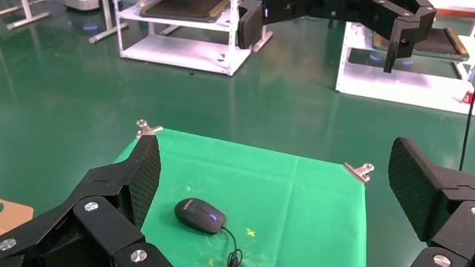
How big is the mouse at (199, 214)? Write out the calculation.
Actual span ≈ 9.9 cm
Edge pixels: (176, 204), (223, 225)
Apparent span = √((223 − 176)² + (225 − 204)²) = 51 px
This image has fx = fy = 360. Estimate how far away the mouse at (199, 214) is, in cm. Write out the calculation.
Depth = focal length × actual span / apparent span = 360 × 9.9 / 51 = 69.9 cm
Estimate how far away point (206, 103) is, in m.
2.27
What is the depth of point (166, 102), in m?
2.27
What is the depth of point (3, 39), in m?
2.92
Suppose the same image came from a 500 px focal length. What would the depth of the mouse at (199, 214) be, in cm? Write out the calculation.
Depth = focal length × actual span / apparent span = 500 × 9.9 / 51 = 97.1 cm
